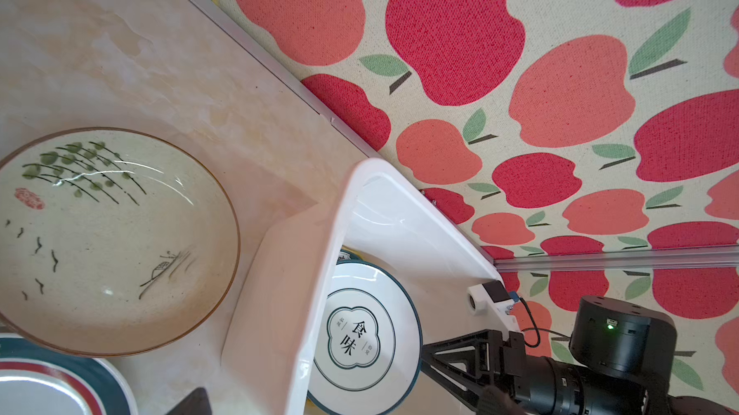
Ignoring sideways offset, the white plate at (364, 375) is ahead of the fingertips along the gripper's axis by 13.0 centimetres.
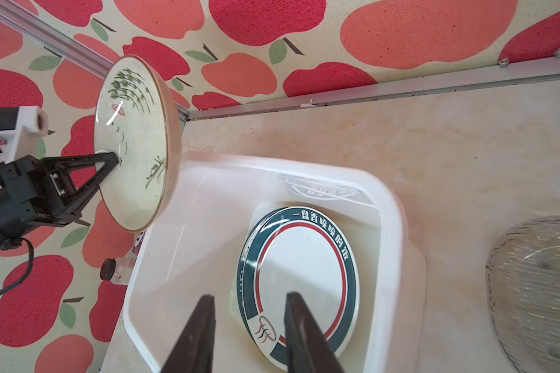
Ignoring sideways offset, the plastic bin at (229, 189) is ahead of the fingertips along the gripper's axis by 31.8 centimetres.
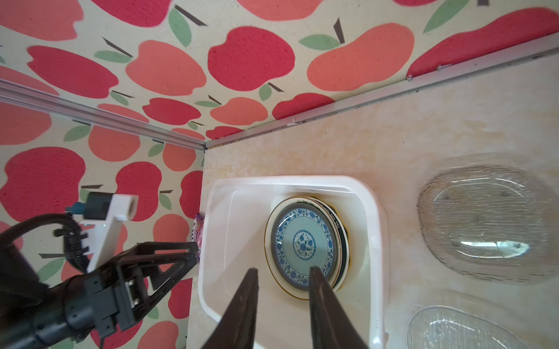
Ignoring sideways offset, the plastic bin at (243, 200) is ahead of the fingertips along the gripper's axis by 31.4 centimetres.
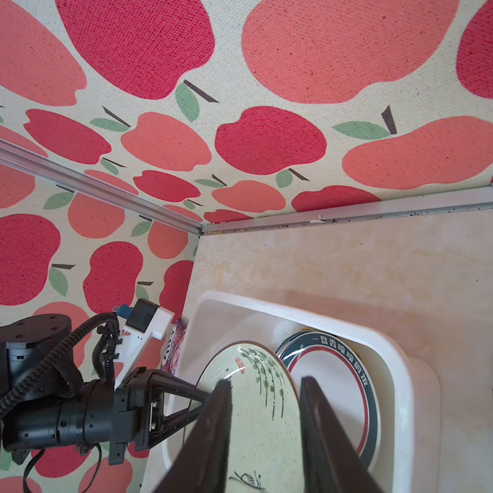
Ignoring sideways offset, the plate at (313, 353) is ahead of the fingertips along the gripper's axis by 24.0 centimetres.
